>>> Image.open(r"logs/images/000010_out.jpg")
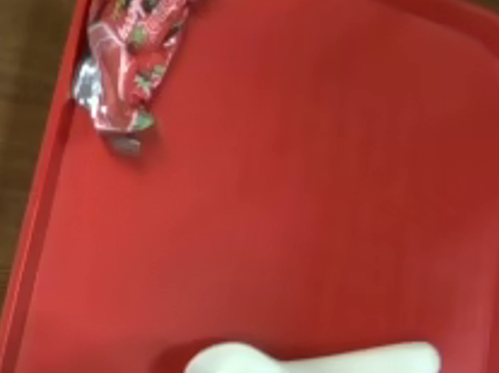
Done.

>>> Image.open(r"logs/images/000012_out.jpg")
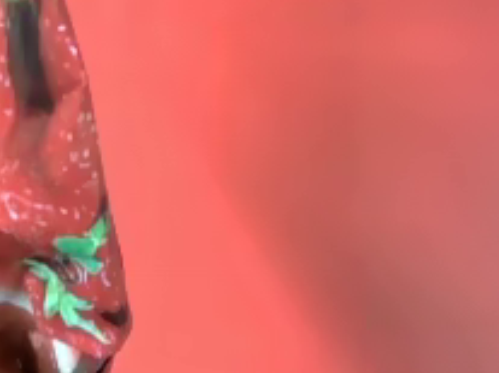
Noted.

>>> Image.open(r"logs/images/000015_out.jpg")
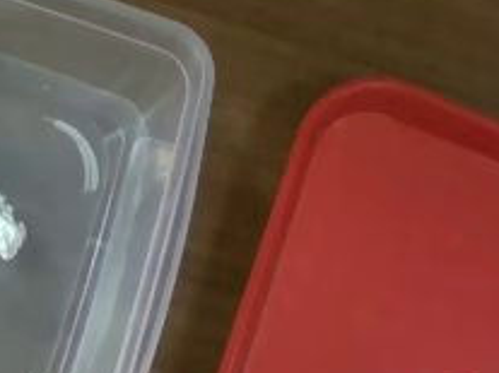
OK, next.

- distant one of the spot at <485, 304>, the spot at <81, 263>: spot at <485, 304>
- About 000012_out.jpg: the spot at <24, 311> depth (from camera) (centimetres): 8.0
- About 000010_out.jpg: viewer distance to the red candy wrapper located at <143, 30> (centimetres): 39.7
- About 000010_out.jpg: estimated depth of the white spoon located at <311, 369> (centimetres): 42.4
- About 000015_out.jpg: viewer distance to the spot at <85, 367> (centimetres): 34.7
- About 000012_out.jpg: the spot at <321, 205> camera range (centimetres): 24.3
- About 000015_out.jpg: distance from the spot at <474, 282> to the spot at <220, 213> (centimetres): 13.2
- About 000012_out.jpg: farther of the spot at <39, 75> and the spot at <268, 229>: spot at <268, 229>
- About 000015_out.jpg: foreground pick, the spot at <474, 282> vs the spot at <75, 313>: spot at <75, 313>
